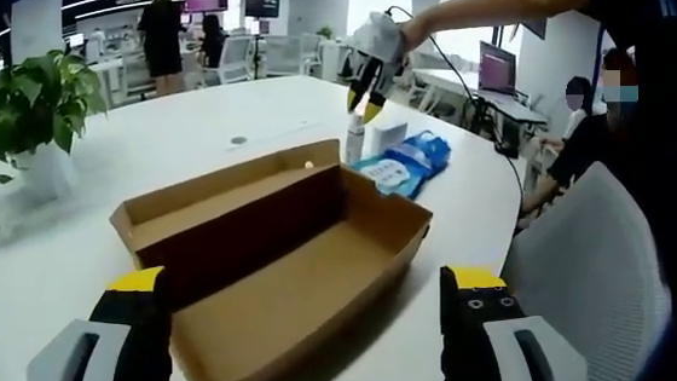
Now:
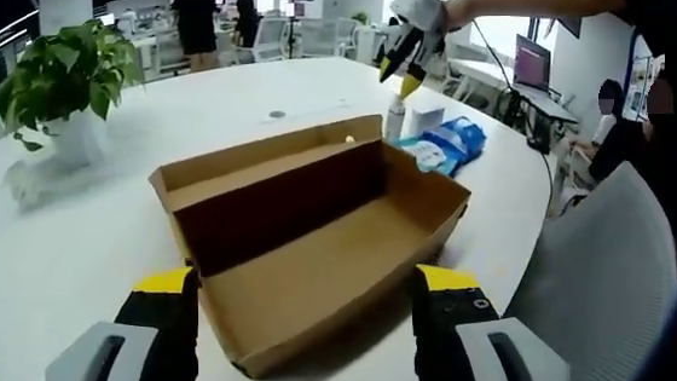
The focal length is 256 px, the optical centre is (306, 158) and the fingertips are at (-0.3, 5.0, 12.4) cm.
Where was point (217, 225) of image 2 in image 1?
[181, 261]
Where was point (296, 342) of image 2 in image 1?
[268, 370]
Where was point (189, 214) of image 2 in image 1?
[152, 252]
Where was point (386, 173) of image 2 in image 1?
[345, 198]
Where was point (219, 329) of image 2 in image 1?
[188, 363]
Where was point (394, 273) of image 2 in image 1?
[362, 296]
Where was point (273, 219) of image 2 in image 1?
[235, 252]
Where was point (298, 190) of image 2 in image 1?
[256, 222]
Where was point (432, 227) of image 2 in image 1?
[396, 248]
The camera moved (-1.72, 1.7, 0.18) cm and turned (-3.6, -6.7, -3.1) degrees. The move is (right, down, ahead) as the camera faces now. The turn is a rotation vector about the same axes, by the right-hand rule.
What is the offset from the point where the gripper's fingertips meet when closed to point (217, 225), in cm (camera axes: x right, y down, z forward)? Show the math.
Same point in image 1: (181, 261)
Lens distortion: too large to triangulate
Depth by eye ~ 24.5 cm
Right of the camera ~ -9.2 cm
Down from the camera ~ 6.9 cm
Offset = (right, down, depth) - fingertips = (-9.2, 6.9, 24.5) - (-0.3, 5.0, 12.4) = (-8.9, 1.9, 12.1) cm
If I closed now, would that point be between the fingertips? no
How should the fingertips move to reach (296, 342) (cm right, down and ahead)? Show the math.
Same point in image 1: (268, 370)
Lens distortion: too large to triangulate
Depth by eye ~ 14.9 cm
Right of the camera ~ -0.7 cm
Down from the camera ~ 13.3 cm
Offset = (right, down, depth) - fingertips = (-0.7, 13.3, 14.9) - (-0.3, 5.0, 12.4) = (-0.4, 8.3, 2.5) cm
If I closed now, would that point be between the fingertips? no
